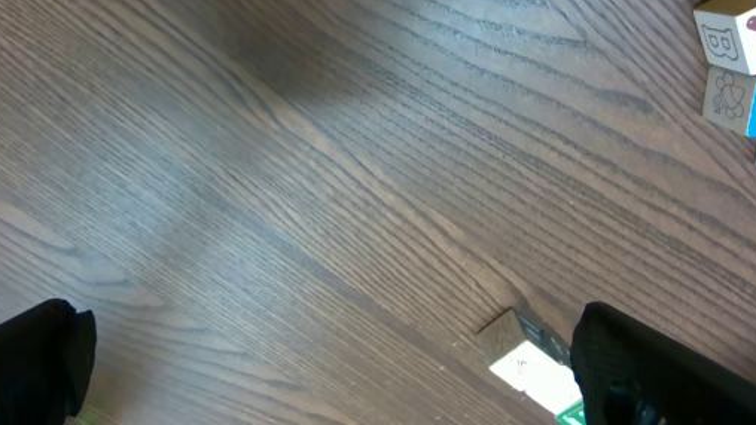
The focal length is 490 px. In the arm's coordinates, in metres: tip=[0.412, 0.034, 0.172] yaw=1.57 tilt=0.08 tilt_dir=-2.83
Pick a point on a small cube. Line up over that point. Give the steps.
Small cube: pixel (740, 18)
Going straight down, the gripper lands at: (321, 98)
Gap right in the picture ≈ 0.180 m
Gap up in the picture ≈ 0.047 m
Picture right, in the arm's axes = (cos(yaw), sin(yaw)) = (cos(1.57), sin(1.57)) = (0.001, 1.000)
Picture up, in the arm's axes = (-sin(yaw), cos(yaw)) = (-1.000, 0.001)
Move = gap right * picture right + gap up * picture up = 0.180 * (0.001, 1.000) + 0.047 * (-1.000, 0.001) = (-0.047, 0.180) m
Target = tip + move = (0.412, 0.034) + (-0.047, 0.180) = (0.365, 0.214) m
Distance to move = sqrt((-0.047)^2 + 0.180^2) = 0.186 m
Lined up before moving (within 0.02 m)? 0.186 >= 0.02, so no
